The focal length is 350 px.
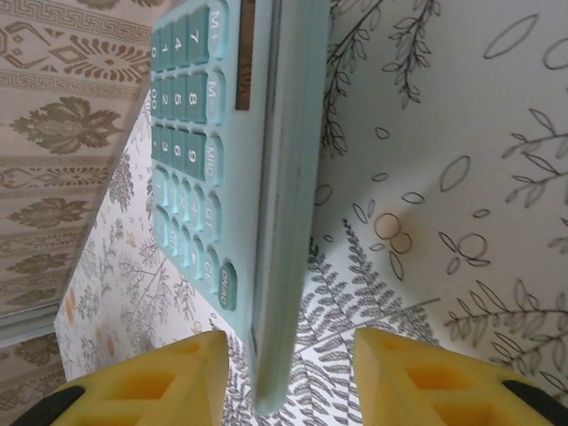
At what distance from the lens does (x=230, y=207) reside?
103 millimetres

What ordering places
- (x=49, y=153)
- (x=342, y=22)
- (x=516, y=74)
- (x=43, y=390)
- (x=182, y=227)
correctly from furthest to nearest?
(x=43, y=390) > (x=49, y=153) > (x=182, y=227) > (x=342, y=22) > (x=516, y=74)

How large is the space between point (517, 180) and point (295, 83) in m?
0.06

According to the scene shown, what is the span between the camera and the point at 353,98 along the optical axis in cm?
10.7

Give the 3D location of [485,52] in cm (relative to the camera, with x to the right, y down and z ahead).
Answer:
(4.6, -3.7, 7.9)

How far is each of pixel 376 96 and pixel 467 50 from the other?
0.084ft

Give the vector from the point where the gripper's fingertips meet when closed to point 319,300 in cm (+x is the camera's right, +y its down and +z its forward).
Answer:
(1.1, -0.4, 3.4)

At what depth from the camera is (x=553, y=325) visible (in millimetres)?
76

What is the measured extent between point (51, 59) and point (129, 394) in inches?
8.79

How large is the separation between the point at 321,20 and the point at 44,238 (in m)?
0.44

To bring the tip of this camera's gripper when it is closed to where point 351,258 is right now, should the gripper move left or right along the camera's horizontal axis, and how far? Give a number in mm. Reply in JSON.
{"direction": "right", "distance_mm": 20}

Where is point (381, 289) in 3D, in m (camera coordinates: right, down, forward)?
(0.029, 0.024, 0.108)

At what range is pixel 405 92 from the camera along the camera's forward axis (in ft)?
0.31

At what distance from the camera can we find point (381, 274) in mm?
107

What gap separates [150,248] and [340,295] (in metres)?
0.16

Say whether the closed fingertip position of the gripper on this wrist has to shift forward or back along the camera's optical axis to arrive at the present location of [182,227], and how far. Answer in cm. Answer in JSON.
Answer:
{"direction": "forward", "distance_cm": 4.4}

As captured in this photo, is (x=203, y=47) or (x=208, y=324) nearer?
(x=203, y=47)

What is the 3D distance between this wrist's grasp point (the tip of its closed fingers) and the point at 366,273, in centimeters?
3.4

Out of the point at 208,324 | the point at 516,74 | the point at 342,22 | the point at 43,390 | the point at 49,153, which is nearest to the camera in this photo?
the point at 516,74

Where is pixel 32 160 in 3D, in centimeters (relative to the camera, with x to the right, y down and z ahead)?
(-20.7, -4.3, 27.9)

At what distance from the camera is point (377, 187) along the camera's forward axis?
10.4 centimetres

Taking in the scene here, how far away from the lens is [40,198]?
0.33 metres

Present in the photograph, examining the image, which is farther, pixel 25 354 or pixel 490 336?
pixel 25 354

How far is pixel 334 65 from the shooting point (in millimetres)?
110

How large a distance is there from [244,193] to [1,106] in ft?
0.75

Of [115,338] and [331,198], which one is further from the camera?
[115,338]

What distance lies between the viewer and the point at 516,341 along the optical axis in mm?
82
